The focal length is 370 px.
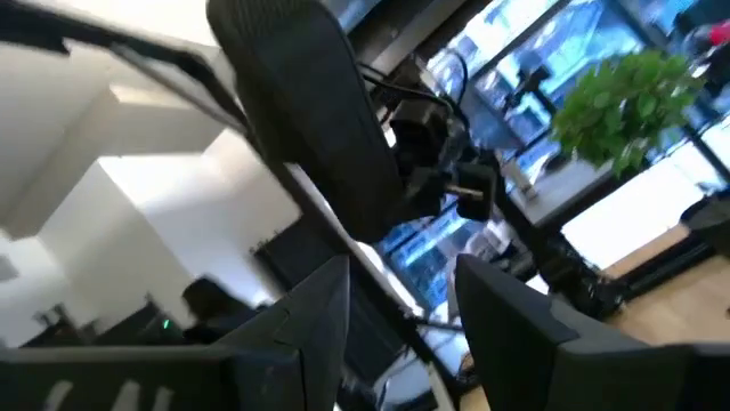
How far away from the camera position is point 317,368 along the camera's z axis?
67 millimetres

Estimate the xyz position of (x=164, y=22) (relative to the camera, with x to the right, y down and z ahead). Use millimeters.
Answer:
(-1288, -1145, 2282)

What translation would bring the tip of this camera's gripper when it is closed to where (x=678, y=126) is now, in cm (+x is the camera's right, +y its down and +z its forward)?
(47.9, -14.6, 47.6)

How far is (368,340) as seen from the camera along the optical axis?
3.40 meters

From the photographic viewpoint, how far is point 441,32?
11.474 feet

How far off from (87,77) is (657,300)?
315.4 cm

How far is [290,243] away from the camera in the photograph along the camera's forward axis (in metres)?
3.58

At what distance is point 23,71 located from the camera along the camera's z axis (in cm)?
209.9

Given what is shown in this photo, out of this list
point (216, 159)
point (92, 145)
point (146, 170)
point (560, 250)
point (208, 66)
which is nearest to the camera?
point (560, 250)

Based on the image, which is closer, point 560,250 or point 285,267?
point 560,250

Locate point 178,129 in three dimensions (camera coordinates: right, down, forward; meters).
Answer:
(-1.797, -0.713, 3.426)

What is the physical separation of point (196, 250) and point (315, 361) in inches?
135.47

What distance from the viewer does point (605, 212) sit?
1103 mm

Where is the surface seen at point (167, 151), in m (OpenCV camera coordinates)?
(-1.992, -0.535, 3.584)

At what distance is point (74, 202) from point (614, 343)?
396.4 centimetres

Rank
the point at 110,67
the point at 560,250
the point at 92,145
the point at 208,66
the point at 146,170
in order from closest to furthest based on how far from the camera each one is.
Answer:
the point at 560,250, the point at 208,66, the point at 110,67, the point at 92,145, the point at 146,170

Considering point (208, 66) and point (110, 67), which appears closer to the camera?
point (208, 66)

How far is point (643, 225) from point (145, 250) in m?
3.28

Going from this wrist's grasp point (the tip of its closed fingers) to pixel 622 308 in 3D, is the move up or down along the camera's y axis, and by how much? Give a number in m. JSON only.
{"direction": "down", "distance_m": 0.187}

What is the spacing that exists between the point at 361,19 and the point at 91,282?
336.6cm

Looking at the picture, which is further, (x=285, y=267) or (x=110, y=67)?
(x=285, y=267)

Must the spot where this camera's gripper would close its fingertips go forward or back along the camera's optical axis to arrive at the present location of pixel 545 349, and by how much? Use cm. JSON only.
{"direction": "back", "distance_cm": 4.8}

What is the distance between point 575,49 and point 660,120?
10.855 ft

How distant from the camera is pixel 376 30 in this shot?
354.6 cm

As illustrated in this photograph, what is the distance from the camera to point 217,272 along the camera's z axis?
3.17m

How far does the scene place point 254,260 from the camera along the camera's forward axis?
3.54m

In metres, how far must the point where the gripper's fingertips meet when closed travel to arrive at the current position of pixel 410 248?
3.63
